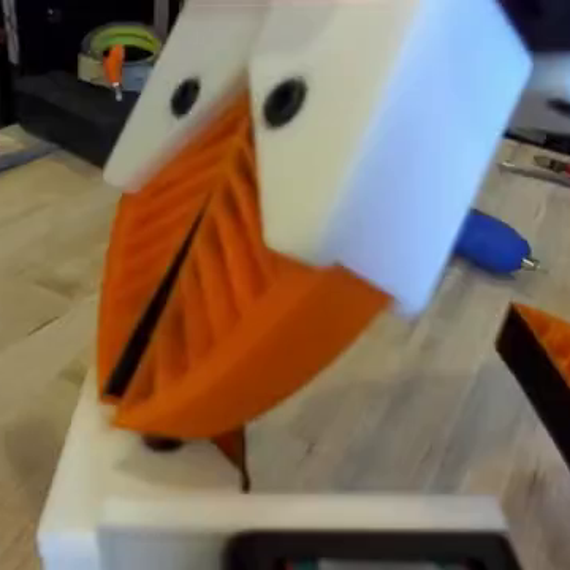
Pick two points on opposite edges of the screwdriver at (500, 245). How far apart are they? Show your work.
Real span ≈ 4.7 cm
Opposite edges: (488, 272), (510, 226)
Apparent span = √((510 - 488)² + (272 - 226)²) = 51 px
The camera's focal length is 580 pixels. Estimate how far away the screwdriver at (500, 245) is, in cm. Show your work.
Distance = focal length × real span / apparent span = 580 × 4.7 / 51 = 53.5 cm
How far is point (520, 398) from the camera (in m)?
0.419
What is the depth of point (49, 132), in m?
0.674
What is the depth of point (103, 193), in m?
0.601
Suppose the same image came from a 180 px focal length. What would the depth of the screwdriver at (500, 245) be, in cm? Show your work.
Distance = focal length × real span / apparent span = 180 × 4.7 / 51 = 16.6 cm
